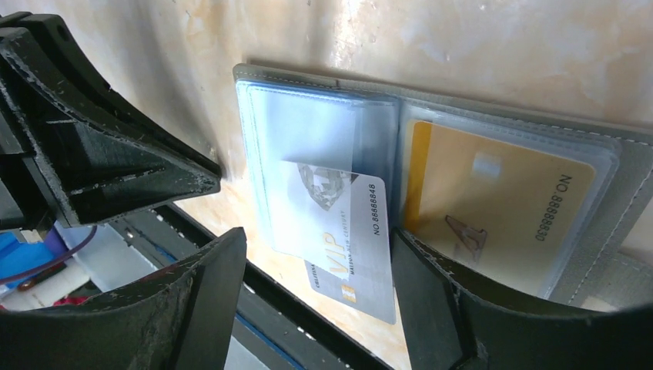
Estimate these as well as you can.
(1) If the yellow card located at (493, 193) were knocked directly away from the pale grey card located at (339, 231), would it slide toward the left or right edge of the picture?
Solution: right
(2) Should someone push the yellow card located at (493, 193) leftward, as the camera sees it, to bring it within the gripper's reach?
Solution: yes
